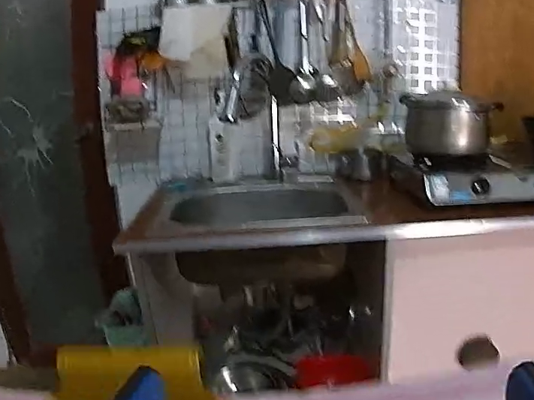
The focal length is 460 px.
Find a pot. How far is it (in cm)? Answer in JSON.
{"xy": [445, 121], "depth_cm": 114.8}
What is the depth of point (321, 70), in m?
1.360
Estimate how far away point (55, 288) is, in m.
1.562
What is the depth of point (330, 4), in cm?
132.5
